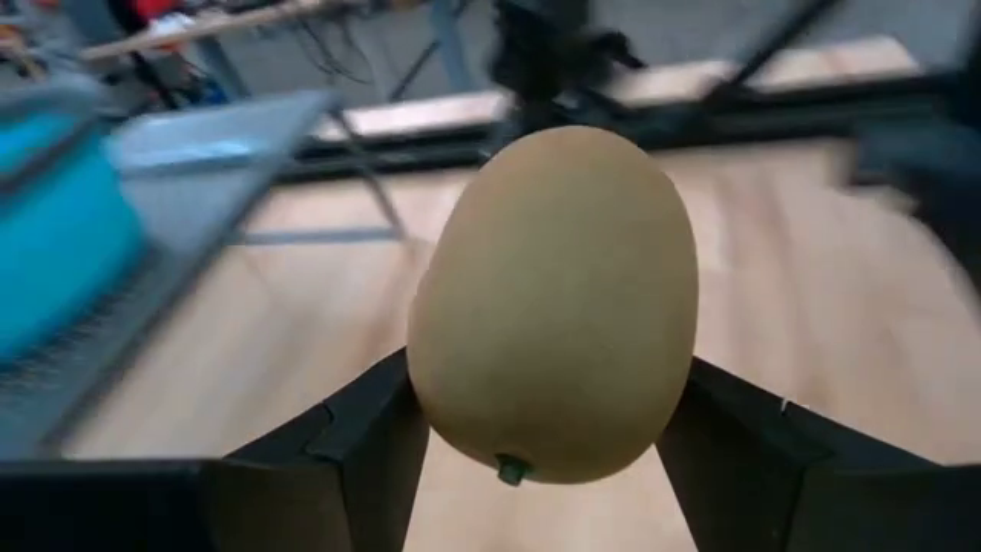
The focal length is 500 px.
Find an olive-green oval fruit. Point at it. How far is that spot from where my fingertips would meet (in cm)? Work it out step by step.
Where the fingertips would meet: at (540, 368), depth ≈ 11.0 cm
Olive-green oval fruit: at (555, 304), depth ≈ 7.4 cm
Forward = object depth - fingertip depth = 7.4 - 11.0 = -3.6 cm
Right of the fingertips ≈ -0.1 cm
Down from the fingertips ≈ -1.6 cm
Distance = sqrt(forward^2 + right^2 + down^2) = sqrt((-3.6)^2 + (-0.1)^2 + (-1.6)^2) = 3.9 cm
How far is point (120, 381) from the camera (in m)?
0.452
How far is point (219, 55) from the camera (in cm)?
237.2
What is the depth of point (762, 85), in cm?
49.2
